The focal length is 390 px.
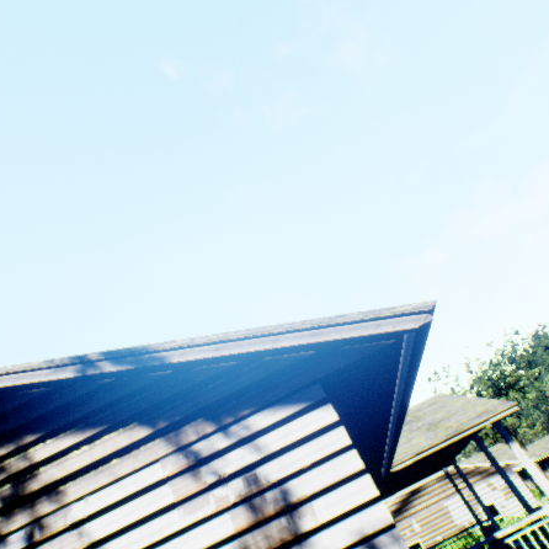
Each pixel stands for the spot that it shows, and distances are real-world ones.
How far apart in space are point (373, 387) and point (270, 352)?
171 centimetres

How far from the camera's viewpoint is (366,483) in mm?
3753

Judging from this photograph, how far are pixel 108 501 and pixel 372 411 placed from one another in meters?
3.96

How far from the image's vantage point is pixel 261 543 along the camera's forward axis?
11.9 ft

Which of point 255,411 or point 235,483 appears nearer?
point 235,483

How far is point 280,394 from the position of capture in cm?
433

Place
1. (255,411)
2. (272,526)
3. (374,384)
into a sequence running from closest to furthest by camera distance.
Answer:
(272,526) → (255,411) → (374,384)

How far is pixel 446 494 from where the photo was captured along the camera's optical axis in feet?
84.2

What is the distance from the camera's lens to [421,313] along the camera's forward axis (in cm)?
398

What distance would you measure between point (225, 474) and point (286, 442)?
0.68m

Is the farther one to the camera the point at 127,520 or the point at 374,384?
the point at 374,384

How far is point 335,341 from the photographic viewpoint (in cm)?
407

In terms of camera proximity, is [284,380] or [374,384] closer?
[284,380]

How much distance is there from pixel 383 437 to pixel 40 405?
645 cm

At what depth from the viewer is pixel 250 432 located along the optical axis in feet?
13.7

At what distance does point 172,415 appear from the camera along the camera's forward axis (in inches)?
174

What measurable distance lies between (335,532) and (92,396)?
3076mm

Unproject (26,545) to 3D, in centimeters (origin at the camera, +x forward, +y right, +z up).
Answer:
(393, -256, -280)

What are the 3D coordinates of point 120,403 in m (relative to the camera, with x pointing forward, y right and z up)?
(4.60, -1.85, -1.55)

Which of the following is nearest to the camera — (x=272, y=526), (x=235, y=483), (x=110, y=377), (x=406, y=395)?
(x=272, y=526)

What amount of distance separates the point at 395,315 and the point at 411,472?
14.7 metres

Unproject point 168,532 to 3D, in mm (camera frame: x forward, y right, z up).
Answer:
(3792, -1037, -2495)

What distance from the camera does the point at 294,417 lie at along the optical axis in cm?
417
